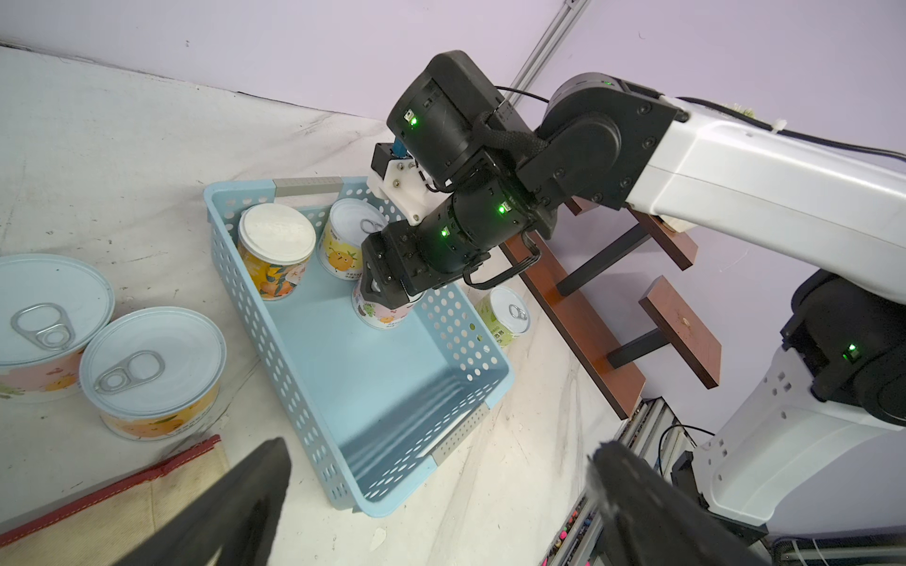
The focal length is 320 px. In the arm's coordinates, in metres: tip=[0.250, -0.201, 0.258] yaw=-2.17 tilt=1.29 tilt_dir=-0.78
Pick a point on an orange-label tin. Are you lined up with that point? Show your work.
Orange-label tin: at (152, 372)
Spot straight below the gripper: (281, 548)
Error right in the picture ≈ -0.121 m
Error up in the picture ≈ 0.076 m
Picture right, in the arm's axes = (cos(yaw), sin(yaw)) = (cos(-2.17), sin(-2.17)) = (-0.564, -0.826)
Picture up, in the arm's axes = (-sin(yaw), cos(yaw)) = (0.826, -0.564)
Move = error right × picture right + error up × picture up = -0.121 × (-0.564, -0.826) + 0.076 × (0.826, -0.564) = (0.131, 0.057) m
New position = tip + move = (0.250, -0.201) + (0.131, 0.057) = (0.381, -0.144) m
Distance to move = √(0.131² + 0.057²) = 0.143 m
Lined up (within 0.02 m)? 0.143 ≥ 0.02, so no
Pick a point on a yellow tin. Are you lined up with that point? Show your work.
Yellow tin: at (343, 245)
Spot straight below the gripper: (281, 548)
Error right in the picture ≈ -0.029 m, ignoring height (the point only appears right of the landing spot because of the viewpoint)
Error up in the picture ≈ 0.248 m
Picture right, in the arm's axes = (cos(yaw), sin(yaw)) = (cos(-2.17), sin(-2.17)) = (-0.564, -0.826)
Picture up, in the arm's axes = (-sin(yaw), cos(yaw)) = (0.826, -0.564)
Move = error right × picture right + error up × picture up = -0.029 × (-0.564, -0.826) + 0.248 × (0.826, -0.564) = (0.221, -0.116) m
New position = tip + move = (0.250, -0.201) + (0.221, -0.116) = (0.471, -0.317) m
Distance to move = √(0.221² + (-0.116)²) = 0.250 m
Lined up (within 0.02 m)? 0.250 ≥ 0.02, so no
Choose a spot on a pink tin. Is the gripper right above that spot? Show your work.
Pink tin: at (379, 316)
Spot straight below the gripper: (281, 548)
Error right in the picture ≈ 0.034 m
Error up in the picture ≈ 0.195 m
Picture right, in the arm's axes = (cos(yaw), sin(yaw)) = (cos(-2.17), sin(-2.17)) = (-0.564, -0.826)
Picture up, in the arm's axes = (-sin(yaw), cos(yaw)) = (0.826, -0.564)
Move = error right × picture right + error up × picture up = 0.034 × (-0.564, -0.826) + 0.195 × (0.826, -0.564) = (0.142, -0.138) m
New position = tip + move = (0.250, -0.201) + (0.142, -0.138) = (0.392, -0.339) m
Distance to move = √(0.142² + (-0.138)²) = 0.198 m
Lined up (within 0.02 m)? 0.198 ≥ 0.02, so no
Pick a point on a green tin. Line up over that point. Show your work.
Green tin: at (504, 318)
Spot straight below the gripper: (281, 548)
Error right in the picture ≈ 0.203 m
Error up in the picture ≈ 0.240 m
Picture right, in the arm's axes = (cos(yaw), sin(yaw)) = (cos(-2.17), sin(-2.17)) = (-0.564, -0.826)
Picture up, in the arm's axes = (-sin(yaw), cos(yaw)) = (0.826, -0.564)
Move = error right × picture right + error up × picture up = 0.203 × (-0.564, -0.826) + 0.240 × (0.826, -0.564) = (0.084, -0.303) m
New position = tip + move = (0.250, -0.201) + (0.084, -0.303) = (0.334, -0.504) m
Distance to move = √(0.084² + (-0.303)²) = 0.314 m
Lined up already (within 0.02 m)? 0.314 ≥ 0.02, so no
